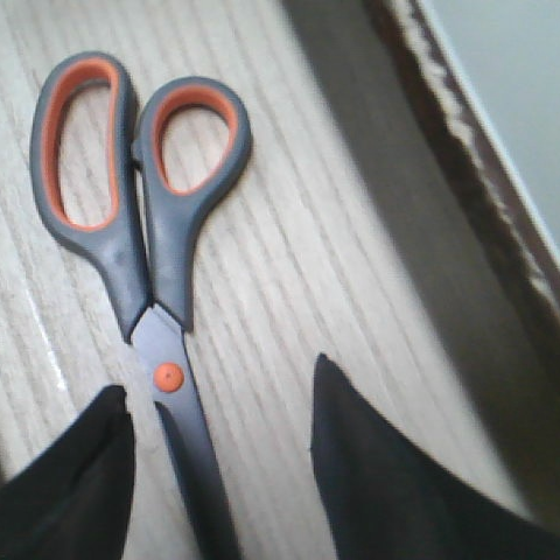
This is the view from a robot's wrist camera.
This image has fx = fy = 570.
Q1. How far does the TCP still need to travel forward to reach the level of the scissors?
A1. 8.2 cm.

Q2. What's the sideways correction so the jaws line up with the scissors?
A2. 2.6 cm left.

